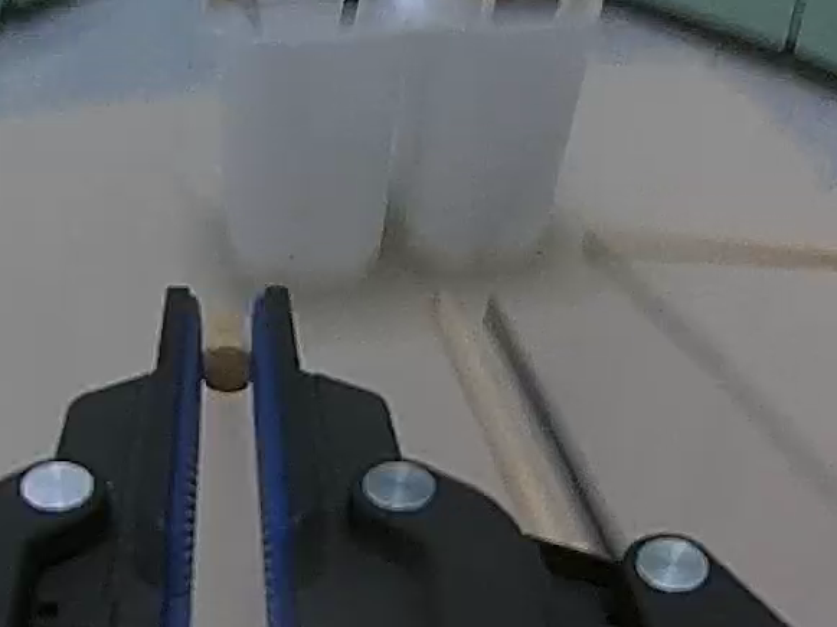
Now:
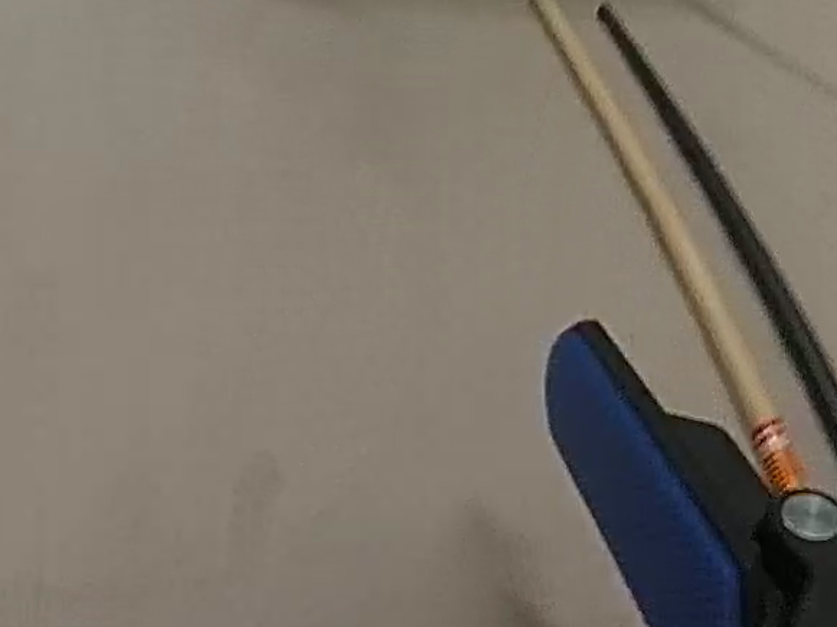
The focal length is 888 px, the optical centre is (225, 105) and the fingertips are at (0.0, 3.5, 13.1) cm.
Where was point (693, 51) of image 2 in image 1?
[558, 336]
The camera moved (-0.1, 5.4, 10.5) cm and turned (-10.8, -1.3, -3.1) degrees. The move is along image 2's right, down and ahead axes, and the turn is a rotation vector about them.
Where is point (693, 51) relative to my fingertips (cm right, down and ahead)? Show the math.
Same point in image 1: (558, 336)
Lens distortion: too large to triangulate
Estimated depth ≈ 23.5 cm
Right of the camera ≈ 13.8 cm
Down from the camera ≈ -1.6 cm
From the fingertips = (right, down, depth) − fingertips = (13.8, -1.6, 23.5) − (0.0, 3.5, 13.1) = (13.8, -5.1, 10.4) cm
Is that point where the fingertips would close? no
